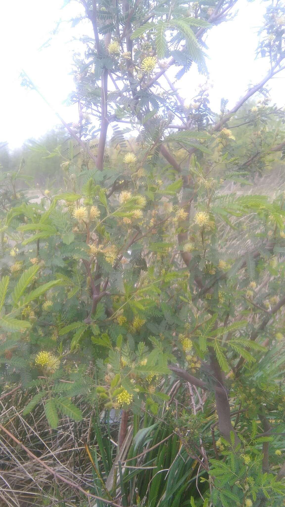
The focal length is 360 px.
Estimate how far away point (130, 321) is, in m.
0.319
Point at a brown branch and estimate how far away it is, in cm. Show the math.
Location: (222, 401)
Endpoints: (213, 350), (236, 444)
Apparent span = sqrt((236 - 213)**2 + (444 - 350)**2) = 97 px
Physical span ~ 11.0 cm
Depth = focal length * physical span / apparent span = 360 * 11.0 / 97 = 40.8 cm
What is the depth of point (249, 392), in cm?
37.5
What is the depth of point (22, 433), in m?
0.506
